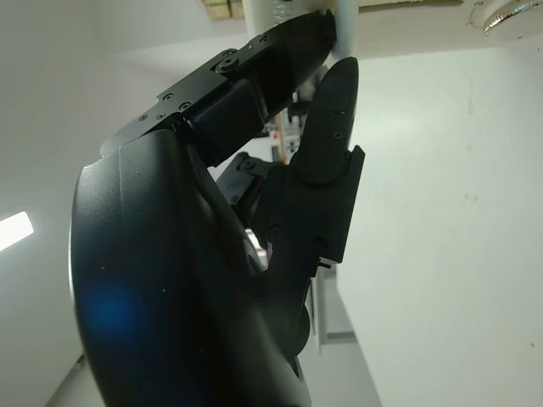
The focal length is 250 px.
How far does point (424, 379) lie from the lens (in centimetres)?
32.1

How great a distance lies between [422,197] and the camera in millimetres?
283

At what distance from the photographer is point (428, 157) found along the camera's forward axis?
0.855 feet

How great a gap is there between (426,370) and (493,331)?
0.16 metres

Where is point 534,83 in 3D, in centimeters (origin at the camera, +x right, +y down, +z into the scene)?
(16.0, -6.8, 14.4)

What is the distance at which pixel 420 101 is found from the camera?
264 mm

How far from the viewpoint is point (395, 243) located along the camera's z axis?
36.8cm

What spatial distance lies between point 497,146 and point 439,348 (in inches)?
9.17

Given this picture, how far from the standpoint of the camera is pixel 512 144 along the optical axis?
16.4 cm

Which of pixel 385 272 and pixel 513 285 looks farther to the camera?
pixel 385 272

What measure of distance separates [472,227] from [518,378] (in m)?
0.11

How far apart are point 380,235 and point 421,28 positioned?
358mm

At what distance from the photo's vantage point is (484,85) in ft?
0.60

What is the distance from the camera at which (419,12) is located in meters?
0.11

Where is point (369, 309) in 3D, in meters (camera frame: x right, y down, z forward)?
(0.220, 0.237, 0.528)

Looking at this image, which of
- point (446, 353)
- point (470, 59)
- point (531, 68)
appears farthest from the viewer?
point (446, 353)

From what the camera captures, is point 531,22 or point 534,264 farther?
point 534,264

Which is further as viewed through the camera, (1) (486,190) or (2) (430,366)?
(2) (430,366)

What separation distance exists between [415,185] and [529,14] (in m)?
0.22

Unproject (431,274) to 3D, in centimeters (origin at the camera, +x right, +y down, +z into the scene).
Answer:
(18.6, 8.7, 28.1)

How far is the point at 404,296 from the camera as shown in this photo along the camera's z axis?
35.8cm

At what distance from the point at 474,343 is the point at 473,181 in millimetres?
146

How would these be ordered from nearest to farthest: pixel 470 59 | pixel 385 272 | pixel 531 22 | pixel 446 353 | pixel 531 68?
pixel 531 22, pixel 531 68, pixel 470 59, pixel 446 353, pixel 385 272
